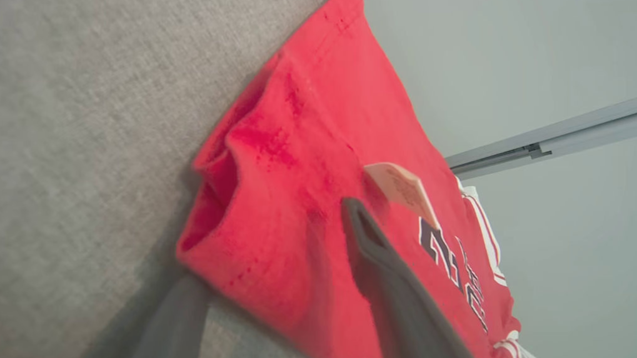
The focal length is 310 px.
Point (273, 37) has a depth from the camera of 13.5 cm.
When point (264, 129) and point (52, 147) are compared by camera distance, the farther is point (264, 129).
Point (233, 309) sits 8.7 cm from the camera.
Point (273, 37) and point (311, 140) are 5.1 cm apart.
